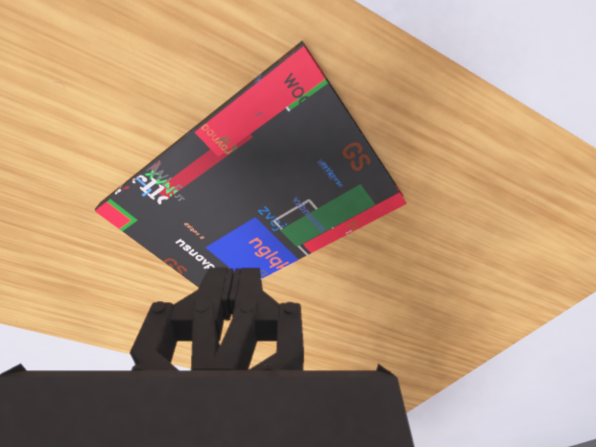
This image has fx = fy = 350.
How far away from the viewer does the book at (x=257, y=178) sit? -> 227 millimeters.
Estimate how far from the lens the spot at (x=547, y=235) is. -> 270 millimeters.
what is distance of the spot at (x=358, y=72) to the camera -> 195 millimeters.
